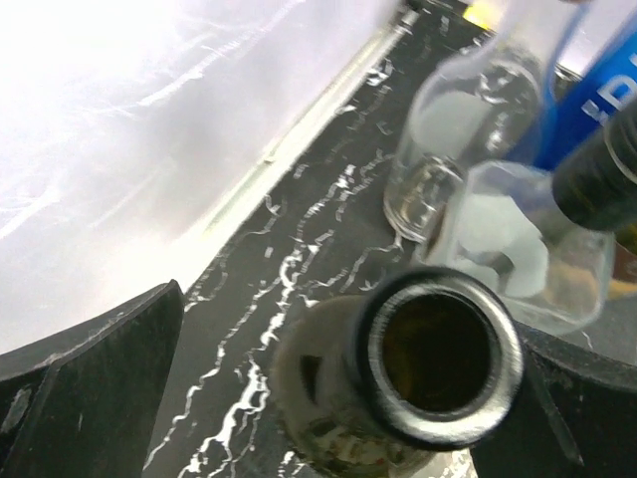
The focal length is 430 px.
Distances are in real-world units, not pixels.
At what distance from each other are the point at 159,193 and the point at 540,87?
27.3 cm

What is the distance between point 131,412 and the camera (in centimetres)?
11.0

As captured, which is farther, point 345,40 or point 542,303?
point 345,40

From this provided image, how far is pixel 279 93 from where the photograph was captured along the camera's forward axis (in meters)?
0.40

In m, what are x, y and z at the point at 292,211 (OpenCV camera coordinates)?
(-0.024, -0.025, 0.394)

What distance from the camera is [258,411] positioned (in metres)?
0.33

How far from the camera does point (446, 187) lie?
318mm

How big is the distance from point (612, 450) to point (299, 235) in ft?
1.08

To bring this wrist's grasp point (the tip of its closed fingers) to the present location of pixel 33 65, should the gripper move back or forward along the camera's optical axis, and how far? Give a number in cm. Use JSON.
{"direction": "forward", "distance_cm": 4.2}

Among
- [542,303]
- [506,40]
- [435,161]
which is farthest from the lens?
[435,161]

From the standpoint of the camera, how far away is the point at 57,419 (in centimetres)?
7.8

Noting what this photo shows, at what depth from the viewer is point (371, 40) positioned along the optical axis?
18.83 inches

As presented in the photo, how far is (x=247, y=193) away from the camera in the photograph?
402 millimetres

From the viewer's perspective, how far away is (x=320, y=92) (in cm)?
44.9

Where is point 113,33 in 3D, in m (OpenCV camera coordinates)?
(-0.104, -0.105, 0.217)

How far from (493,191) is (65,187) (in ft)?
0.76

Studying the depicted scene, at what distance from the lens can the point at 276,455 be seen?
32.1 cm

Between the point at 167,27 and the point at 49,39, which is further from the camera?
the point at 167,27

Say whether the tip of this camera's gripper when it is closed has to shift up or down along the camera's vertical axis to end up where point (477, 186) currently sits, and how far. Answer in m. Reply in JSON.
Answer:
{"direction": "up", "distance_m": 0.042}

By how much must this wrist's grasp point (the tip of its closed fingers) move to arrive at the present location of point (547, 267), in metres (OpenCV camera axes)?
(0.094, -0.008, 0.020)

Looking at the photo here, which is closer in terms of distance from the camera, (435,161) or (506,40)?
(506,40)

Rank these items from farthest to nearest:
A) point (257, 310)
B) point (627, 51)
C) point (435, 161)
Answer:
point (257, 310)
point (435, 161)
point (627, 51)

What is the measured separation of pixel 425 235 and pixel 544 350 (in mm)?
290

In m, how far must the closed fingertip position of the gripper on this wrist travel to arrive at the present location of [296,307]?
0.22

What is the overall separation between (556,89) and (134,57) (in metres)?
0.42

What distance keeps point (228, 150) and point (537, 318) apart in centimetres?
28.9

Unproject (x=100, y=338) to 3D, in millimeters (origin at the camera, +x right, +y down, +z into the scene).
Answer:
(-49, 22, 95)
